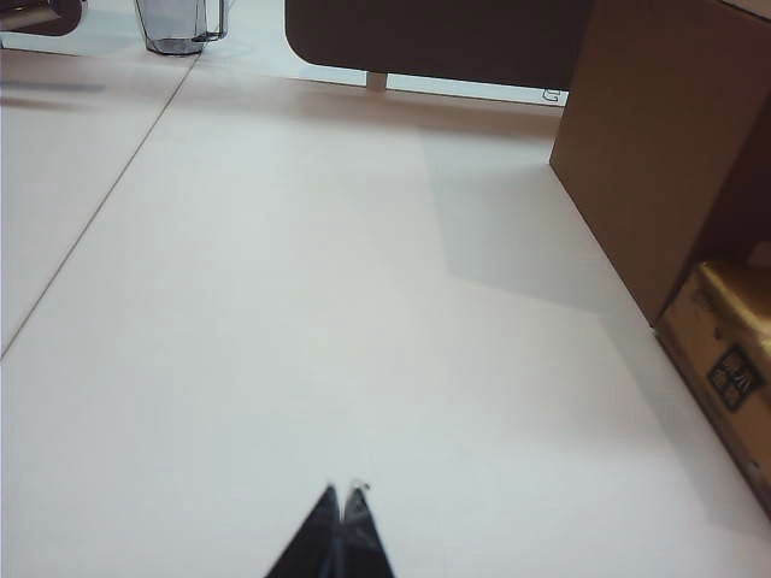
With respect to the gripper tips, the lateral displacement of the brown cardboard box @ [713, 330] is one hundred seventy-two millimetres right.
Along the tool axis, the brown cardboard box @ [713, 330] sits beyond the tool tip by one hundred seventy-six millimetres.
